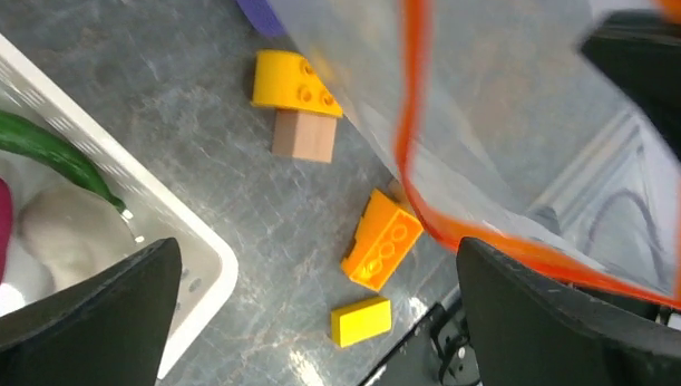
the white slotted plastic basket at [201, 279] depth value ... 0.233 m
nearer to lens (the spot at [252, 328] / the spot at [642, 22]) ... the spot at [642, 22]
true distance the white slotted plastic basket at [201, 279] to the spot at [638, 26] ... 0.202 m
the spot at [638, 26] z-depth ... 0.146 m
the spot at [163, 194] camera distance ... 0.204 m
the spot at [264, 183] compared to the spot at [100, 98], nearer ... the spot at [100, 98]
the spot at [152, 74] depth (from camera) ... 0.273 m
